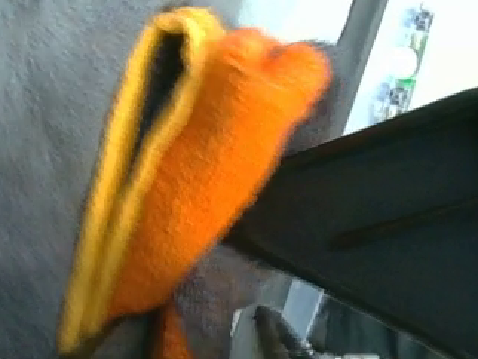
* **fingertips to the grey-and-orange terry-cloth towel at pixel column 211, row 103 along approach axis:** 2.3 centimeters
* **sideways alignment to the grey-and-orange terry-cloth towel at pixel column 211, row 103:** 0.4 centimeters right
